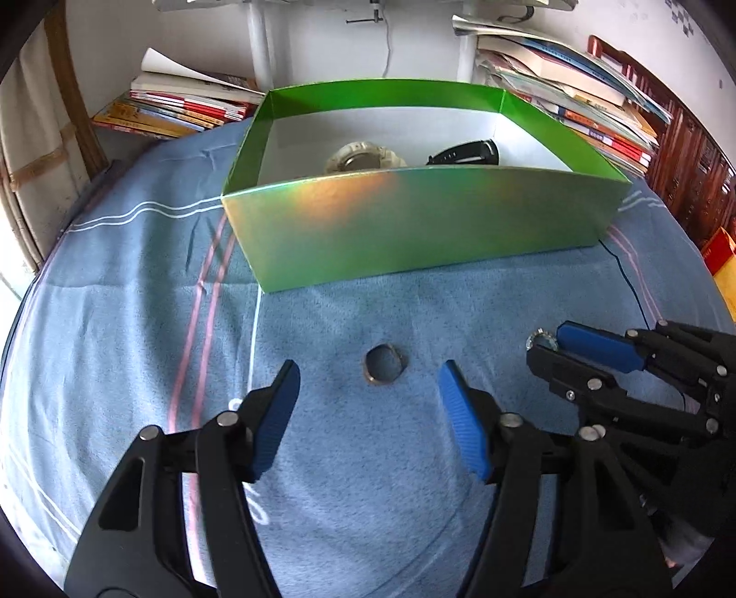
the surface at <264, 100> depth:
196mm.
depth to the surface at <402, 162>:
201mm.
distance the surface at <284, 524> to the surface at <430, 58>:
646mm.
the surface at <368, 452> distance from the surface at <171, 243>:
219mm.
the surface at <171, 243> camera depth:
197mm.
